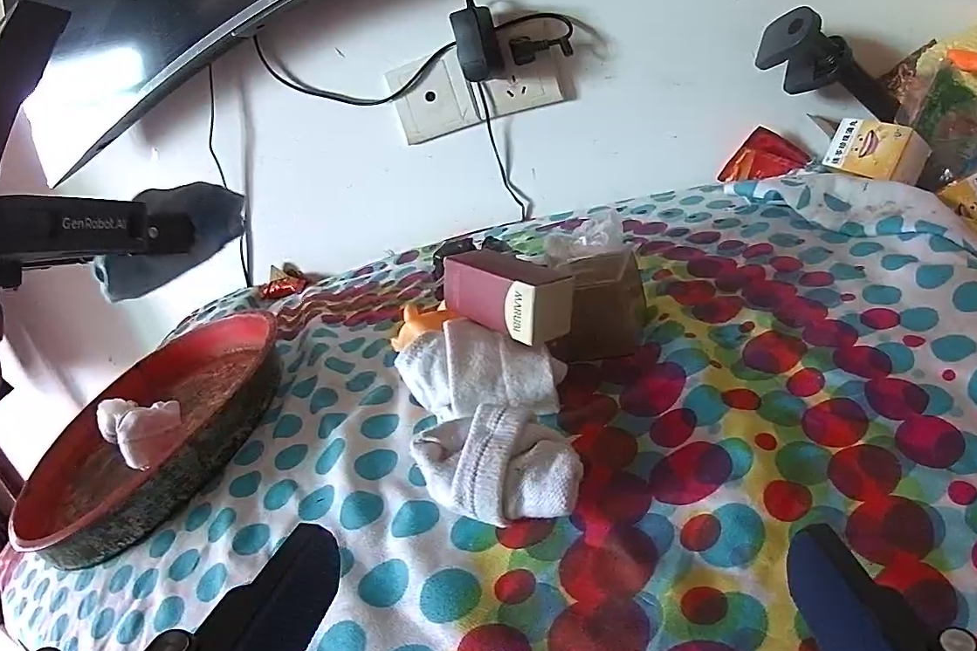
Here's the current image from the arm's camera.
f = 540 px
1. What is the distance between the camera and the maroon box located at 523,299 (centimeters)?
23.3
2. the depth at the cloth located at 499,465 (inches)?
7.6
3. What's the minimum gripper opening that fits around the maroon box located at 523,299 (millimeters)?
36
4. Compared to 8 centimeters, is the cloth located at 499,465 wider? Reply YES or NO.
NO
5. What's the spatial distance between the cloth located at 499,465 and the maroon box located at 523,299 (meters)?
0.077
